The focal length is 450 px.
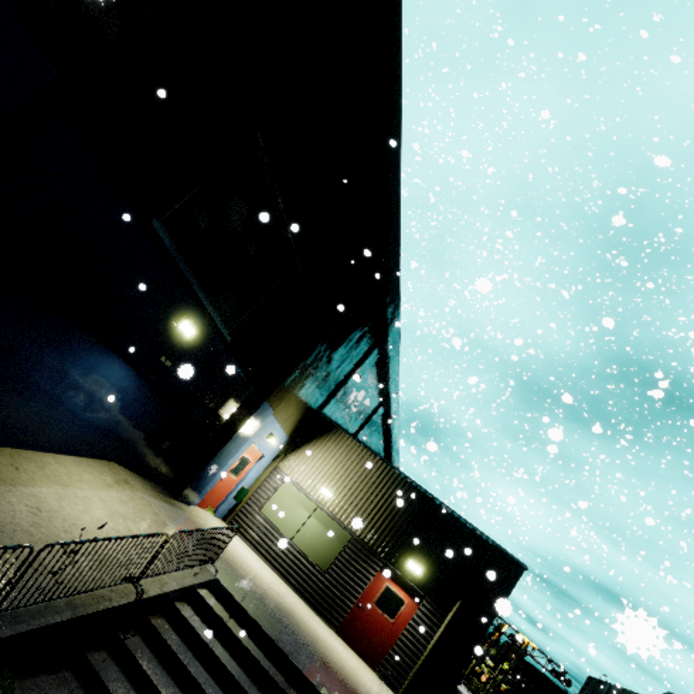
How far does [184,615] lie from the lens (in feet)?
23.1

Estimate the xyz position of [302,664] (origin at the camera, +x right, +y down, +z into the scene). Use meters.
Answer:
(-0.79, 5.53, 7.71)

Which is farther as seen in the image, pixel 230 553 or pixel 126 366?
pixel 230 553

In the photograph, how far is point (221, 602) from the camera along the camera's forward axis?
794 cm

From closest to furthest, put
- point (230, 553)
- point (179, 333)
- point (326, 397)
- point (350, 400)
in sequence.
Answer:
1. point (179, 333)
2. point (230, 553)
3. point (326, 397)
4. point (350, 400)

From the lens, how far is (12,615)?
4.48 metres

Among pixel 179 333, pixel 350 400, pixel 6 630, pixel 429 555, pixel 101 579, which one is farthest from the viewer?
pixel 350 400

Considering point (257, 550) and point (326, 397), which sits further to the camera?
point (326, 397)

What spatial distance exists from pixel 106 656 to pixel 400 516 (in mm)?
10283

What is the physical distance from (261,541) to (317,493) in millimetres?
2424

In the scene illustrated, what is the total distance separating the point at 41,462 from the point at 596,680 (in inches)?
3597

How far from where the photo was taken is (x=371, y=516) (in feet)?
48.7

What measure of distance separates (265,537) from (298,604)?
8.70ft

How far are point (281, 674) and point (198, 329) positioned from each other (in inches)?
259

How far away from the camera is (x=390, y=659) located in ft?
42.3

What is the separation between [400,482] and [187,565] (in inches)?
361

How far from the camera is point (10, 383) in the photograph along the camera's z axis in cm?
665

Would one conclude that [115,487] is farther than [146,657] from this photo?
Yes

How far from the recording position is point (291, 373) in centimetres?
1304

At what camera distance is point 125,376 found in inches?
336

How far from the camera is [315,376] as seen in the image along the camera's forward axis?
1504 centimetres

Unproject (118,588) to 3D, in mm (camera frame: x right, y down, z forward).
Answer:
(-3197, 3383, 6014)

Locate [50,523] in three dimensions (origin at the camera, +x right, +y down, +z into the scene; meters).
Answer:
(-4.33, 2.59, 6.23)
